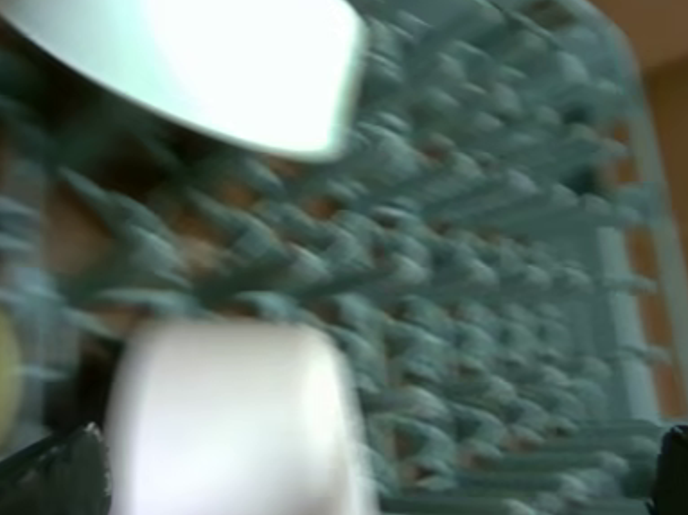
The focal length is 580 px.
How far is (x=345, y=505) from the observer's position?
153 millimetres

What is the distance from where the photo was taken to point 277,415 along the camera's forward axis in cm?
14.3

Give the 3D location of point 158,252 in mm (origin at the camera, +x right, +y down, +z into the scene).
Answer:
(-75, -2, 243)

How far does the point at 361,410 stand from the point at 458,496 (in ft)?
0.29

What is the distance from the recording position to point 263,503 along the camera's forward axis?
0.452 ft

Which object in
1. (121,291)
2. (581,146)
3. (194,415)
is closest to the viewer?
(194,415)

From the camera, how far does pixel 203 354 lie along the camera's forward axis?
0.15 meters

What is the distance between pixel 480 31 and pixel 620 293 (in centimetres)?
23.9

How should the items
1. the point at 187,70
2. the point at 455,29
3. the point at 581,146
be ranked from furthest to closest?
1. the point at 581,146
2. the point at 455,29
3. the point at 187,70

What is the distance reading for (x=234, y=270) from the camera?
27.0cm

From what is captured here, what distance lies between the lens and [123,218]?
23.7 cm

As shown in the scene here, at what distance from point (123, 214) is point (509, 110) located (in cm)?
33.1

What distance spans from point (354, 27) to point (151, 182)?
0.11 meters

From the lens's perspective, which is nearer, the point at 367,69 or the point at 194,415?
the point at 194,415

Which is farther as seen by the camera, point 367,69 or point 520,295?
point 520,295

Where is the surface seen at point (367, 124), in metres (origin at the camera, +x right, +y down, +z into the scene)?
(0.014, -0.079, 0.344)

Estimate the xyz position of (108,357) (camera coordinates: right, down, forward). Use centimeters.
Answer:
(-8.9, 3.8, 22.8)

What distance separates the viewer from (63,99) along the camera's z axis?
0.746 ft

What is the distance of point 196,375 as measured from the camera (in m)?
0.14

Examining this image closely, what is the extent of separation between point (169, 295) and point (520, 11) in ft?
1.09

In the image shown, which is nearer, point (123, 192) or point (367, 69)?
point (123, 192)

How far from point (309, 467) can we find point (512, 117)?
389mm

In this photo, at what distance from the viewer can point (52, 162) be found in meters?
0.23
